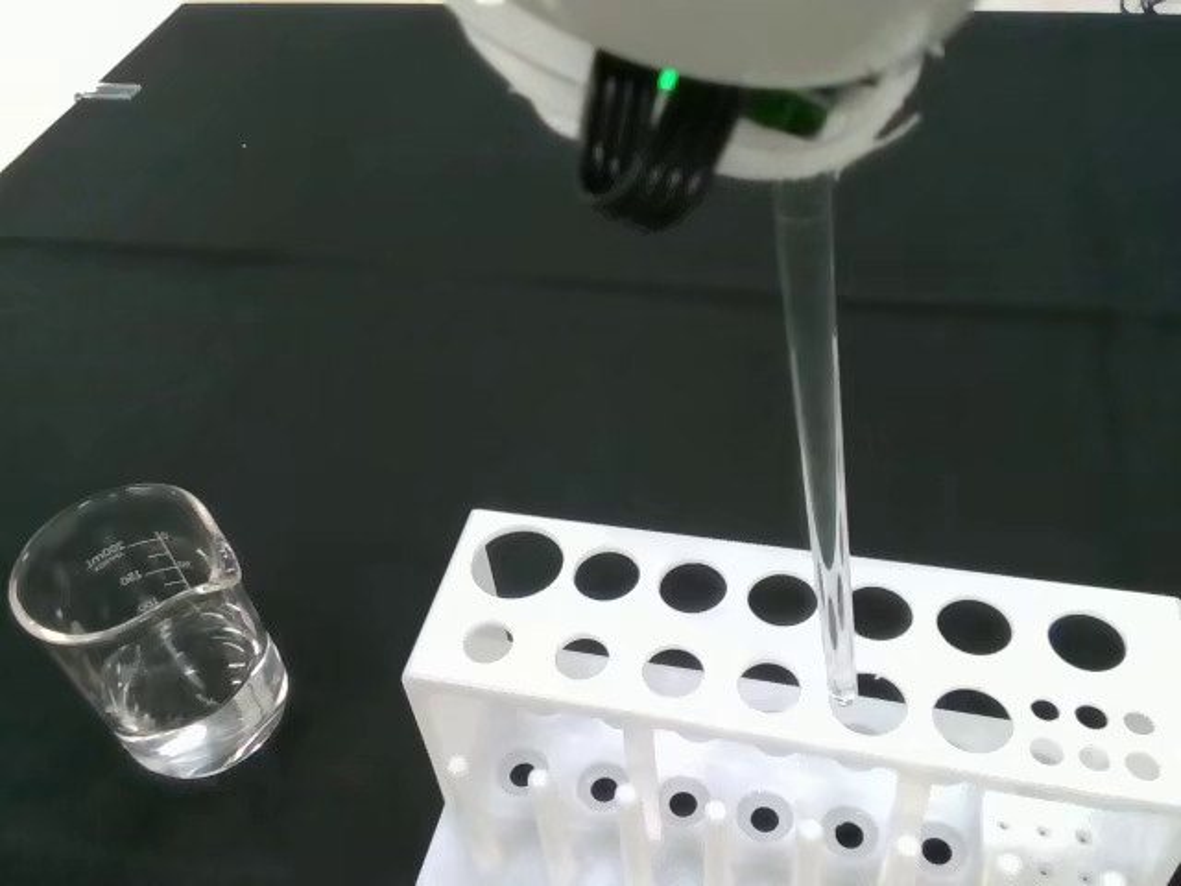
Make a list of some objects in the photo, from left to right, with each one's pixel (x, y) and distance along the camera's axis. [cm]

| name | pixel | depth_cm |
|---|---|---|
| glass beaker | [137, 593] | 43.8 |
| white test tube rack | [595, 706] | 33.7 |

